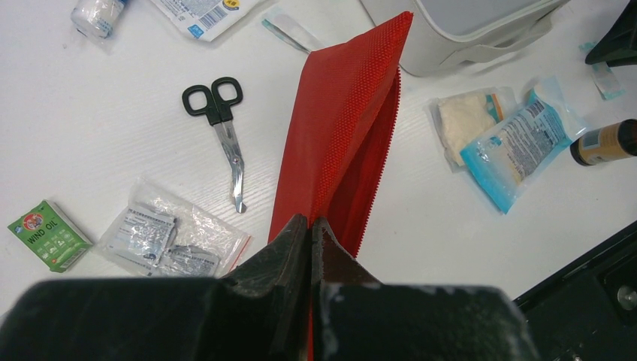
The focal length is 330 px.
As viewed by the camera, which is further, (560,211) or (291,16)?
(560,211)

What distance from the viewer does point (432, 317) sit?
3.1 centimetres

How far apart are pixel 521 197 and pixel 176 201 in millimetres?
404

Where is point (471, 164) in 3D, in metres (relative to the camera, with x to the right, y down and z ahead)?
(0.176, -0.023, 0.384)

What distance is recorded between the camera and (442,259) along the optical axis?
374mm

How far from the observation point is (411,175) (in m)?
0.381

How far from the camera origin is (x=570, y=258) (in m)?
0.407

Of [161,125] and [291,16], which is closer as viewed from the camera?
[161,125]

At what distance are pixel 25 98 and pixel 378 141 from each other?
14.17 inches

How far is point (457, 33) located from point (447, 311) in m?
0.462

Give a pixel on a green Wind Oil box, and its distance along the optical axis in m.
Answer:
[49, 235], 0.285 m

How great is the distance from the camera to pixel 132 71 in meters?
0.337

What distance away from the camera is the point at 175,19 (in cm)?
34.1

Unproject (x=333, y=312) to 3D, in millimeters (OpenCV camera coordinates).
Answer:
(1, 12, 31)

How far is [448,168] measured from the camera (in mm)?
391

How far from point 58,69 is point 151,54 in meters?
0.088

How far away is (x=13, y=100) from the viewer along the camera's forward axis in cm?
31.2

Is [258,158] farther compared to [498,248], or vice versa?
[498,248]
